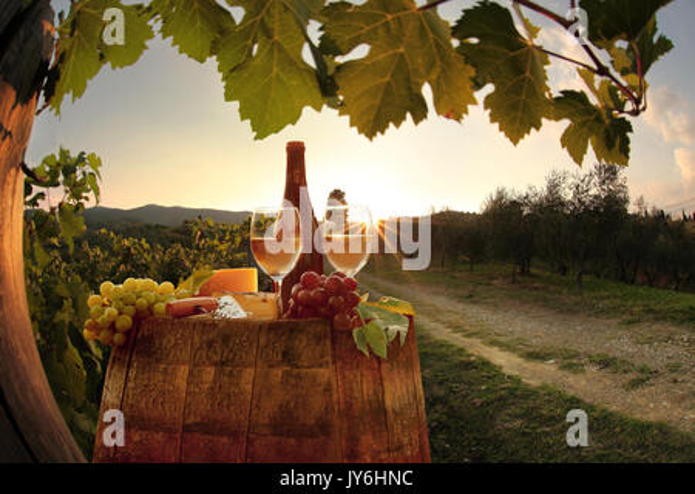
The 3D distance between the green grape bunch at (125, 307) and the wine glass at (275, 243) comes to 29.2 centimetres.
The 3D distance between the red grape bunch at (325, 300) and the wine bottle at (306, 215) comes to 40.9 centimetres.
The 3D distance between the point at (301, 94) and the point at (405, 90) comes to 9.0 centimetres.
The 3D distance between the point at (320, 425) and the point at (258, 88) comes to 54.8 centimetres.
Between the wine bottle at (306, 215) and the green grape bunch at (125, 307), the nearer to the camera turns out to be the green grape bunch.
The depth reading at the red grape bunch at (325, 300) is 103.3 centimetres.
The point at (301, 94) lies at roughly 56.4 centimetres from the camera.
